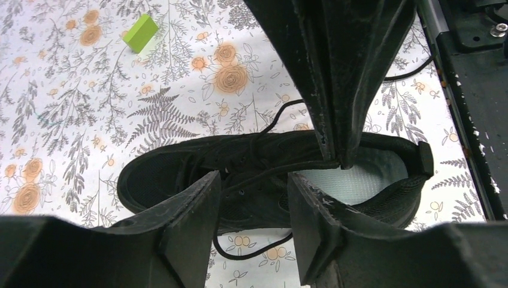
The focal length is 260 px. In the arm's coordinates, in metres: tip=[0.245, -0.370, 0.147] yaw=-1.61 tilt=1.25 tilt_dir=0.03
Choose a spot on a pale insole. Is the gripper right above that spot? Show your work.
Pale insole: pixel (366, 174)
Going straight down, the gripper lands at: (261, 189)
Offset right in the picture ≈ 0.079 m
Offset up in the picture ≈ 0.019 m
Picture right, in the arm's axes = (cos(yaw), sin(yaw)) = (cos(-1.61), sin(-1.61)) = (-0.039, -0.999)
Picture up, in the arm's axes = (-sin(yaw), cos(yaw)) = (0.999, -0.039)
Move = offset right * picture right + offset up * picture up = 0.079 * (-0.039, -0.999) + 0.019 * (0.999, -0.039) = (0.016, -0.080) m
New position = tip + move = (0.245, -0.370) + (0.016, -0.080) = (0.261, -0.450) m
Distance to move = sqrt(0.016^2 + (-0.080)^2) = 0.082 m
Lined up (within 0.02 m)? 0.082 >= 0.02, so no
